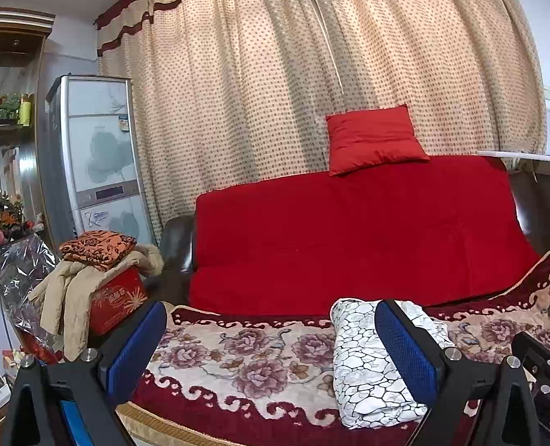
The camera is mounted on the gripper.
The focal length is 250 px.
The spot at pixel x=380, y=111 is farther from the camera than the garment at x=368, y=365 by 60.3 cm.
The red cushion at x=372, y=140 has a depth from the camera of 91.2 cm.
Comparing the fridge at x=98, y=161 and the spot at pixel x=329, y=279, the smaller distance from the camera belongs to the spot at pixel x=329, y=279.
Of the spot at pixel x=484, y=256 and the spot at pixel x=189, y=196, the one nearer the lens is the spot at pixel x=484, y=256.
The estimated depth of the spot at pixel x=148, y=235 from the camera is 133.3 cm.
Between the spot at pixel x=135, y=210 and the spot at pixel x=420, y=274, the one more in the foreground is the spot at pixel x=420, y=274.
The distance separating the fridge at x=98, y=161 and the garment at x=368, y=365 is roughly 139.2 cm.
